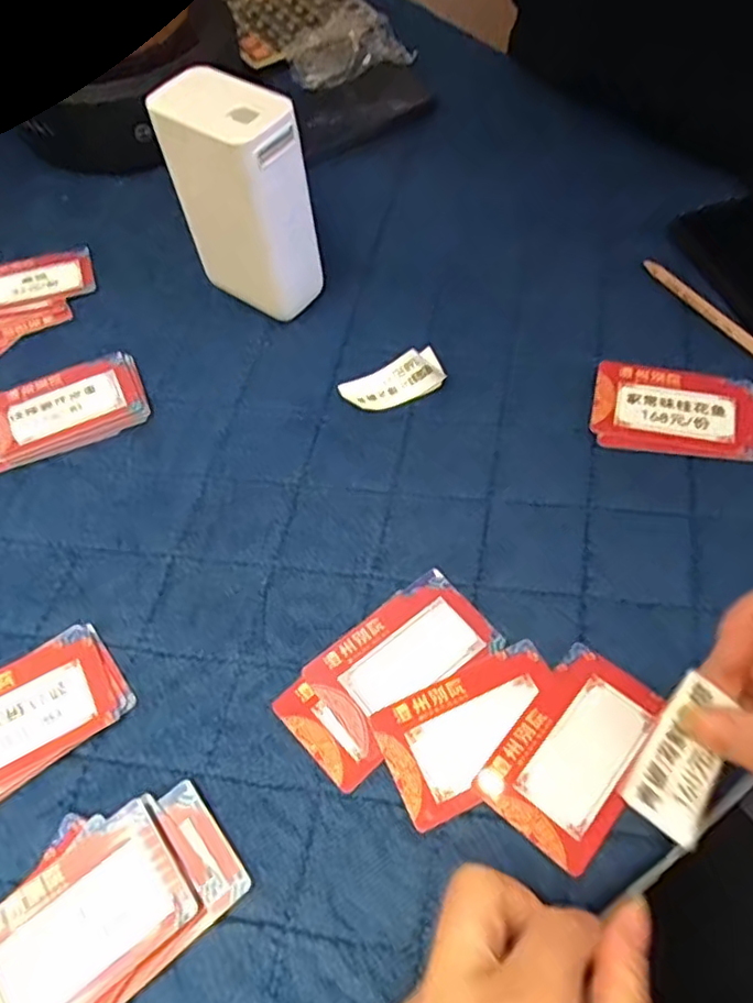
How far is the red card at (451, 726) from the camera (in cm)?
30.3
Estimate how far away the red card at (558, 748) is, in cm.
29.5
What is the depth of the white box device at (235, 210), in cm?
41.2
